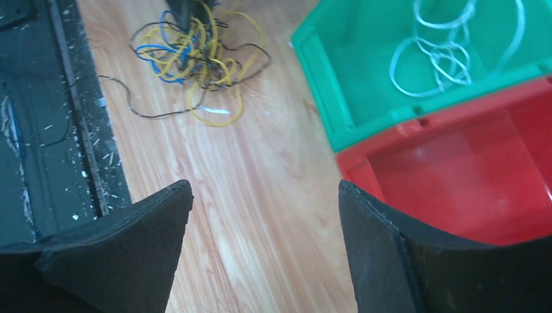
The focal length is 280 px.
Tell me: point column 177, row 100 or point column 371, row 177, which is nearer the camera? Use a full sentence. In the depth comparison of point column 177, row 100 and point column 371, row 177, the closer one is point column 371, row 177.
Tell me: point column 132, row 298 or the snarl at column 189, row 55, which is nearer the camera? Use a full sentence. In the depth comparison of point column 132, row 298 and the snarl at column 189, row 55, the closer one is point column 132, row 298.
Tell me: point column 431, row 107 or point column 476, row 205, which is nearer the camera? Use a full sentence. In the depth comparison of point column 431, row 107 and point column 476, row 205, the closer one is point column 431, row 107.
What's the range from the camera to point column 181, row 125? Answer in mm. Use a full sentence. In camera coordinates, point column 181, row 125 has a depth of 291mm.
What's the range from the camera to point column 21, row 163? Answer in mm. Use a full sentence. Point column 21, row 163 has a depth from the camera of 293mm.
